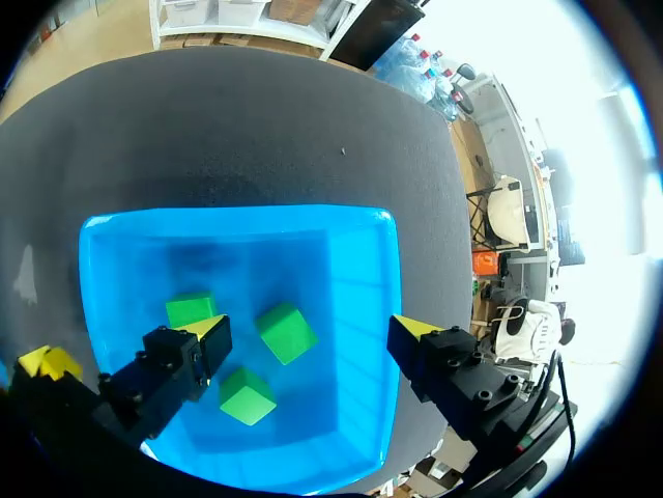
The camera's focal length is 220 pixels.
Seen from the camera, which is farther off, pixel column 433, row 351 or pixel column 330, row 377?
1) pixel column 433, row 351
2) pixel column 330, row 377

2) pixel column 330, row 377

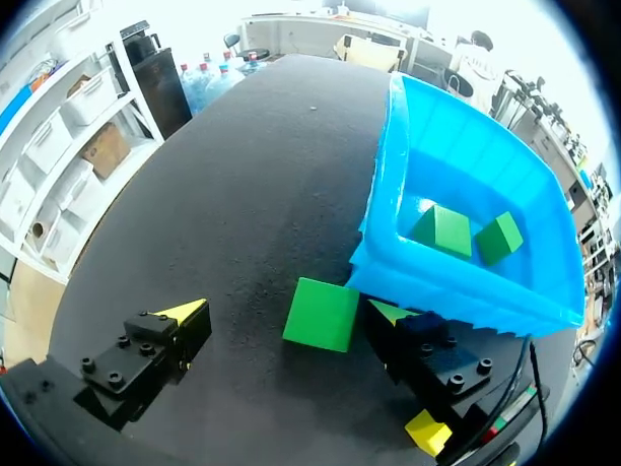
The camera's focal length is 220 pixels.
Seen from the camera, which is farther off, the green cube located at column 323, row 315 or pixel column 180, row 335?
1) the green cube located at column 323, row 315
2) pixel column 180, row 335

1) the green cube located at column 323, row 315

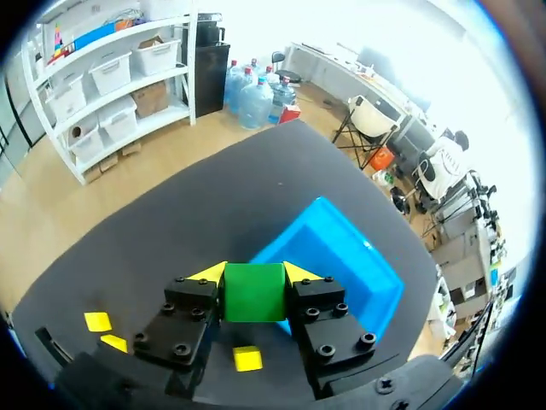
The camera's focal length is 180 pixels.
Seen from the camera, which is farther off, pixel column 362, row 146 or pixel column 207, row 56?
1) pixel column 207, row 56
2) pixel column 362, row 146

2) pixel column 362, row 146

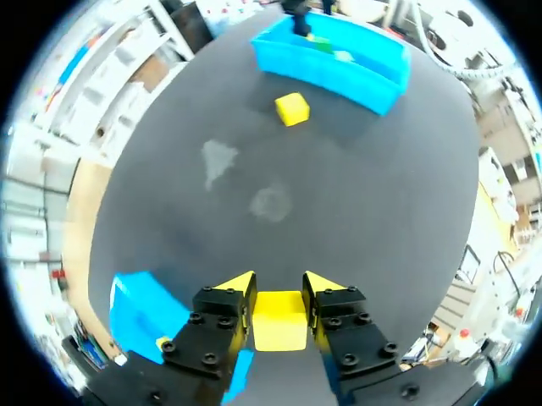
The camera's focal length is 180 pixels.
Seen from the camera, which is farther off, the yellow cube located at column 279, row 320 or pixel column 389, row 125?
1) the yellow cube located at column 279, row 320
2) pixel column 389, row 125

2) pixel column 389, row 125

